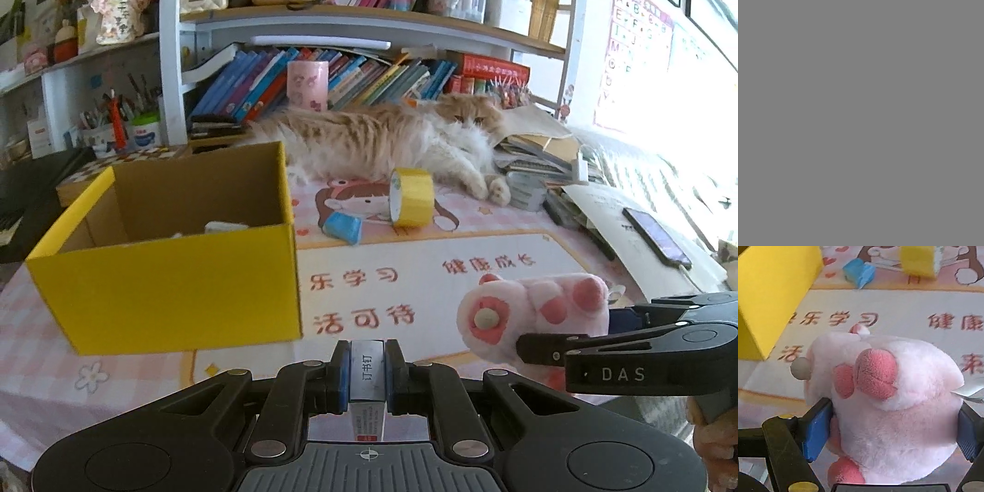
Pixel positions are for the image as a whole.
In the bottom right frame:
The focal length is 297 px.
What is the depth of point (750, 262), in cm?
27.4
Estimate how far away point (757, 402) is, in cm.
26.9
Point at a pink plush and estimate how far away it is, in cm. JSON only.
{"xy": [888, 406], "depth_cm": 10.7}
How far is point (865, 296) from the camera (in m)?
0.381
